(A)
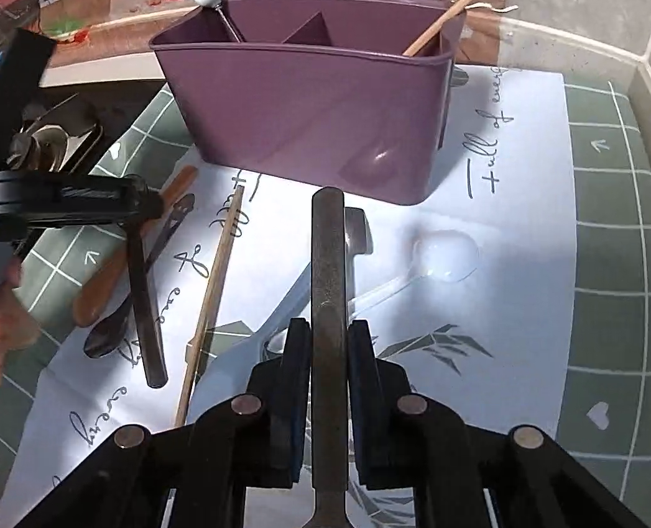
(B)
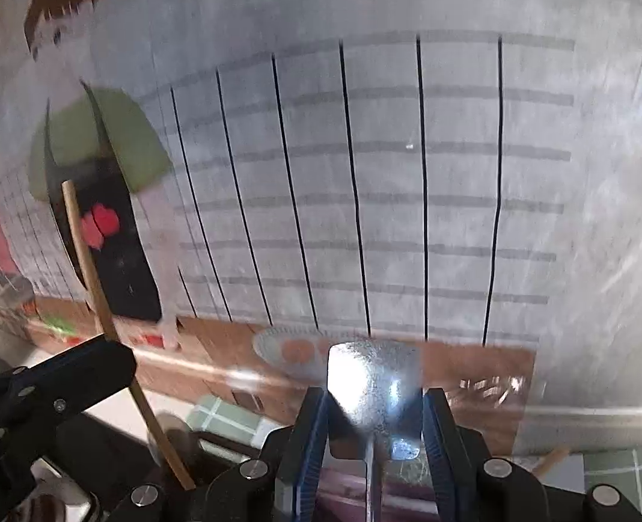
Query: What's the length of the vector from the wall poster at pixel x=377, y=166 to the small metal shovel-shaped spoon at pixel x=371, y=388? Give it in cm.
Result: 13.0 centimeters
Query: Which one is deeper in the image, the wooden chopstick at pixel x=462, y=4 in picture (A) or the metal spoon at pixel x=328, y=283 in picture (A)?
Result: The wooden chopstick
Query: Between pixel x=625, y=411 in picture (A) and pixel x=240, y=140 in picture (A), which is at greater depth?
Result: Pixel x=240, y=140 in picture (A)
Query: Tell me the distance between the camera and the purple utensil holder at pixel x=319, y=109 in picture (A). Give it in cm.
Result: 19.8 centimeters
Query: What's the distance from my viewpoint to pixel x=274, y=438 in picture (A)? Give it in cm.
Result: 7.5 centimeters
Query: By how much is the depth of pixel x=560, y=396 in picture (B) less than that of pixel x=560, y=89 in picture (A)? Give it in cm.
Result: 4.2 centimeters
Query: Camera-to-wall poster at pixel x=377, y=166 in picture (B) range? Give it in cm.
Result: 20.3 centimeters
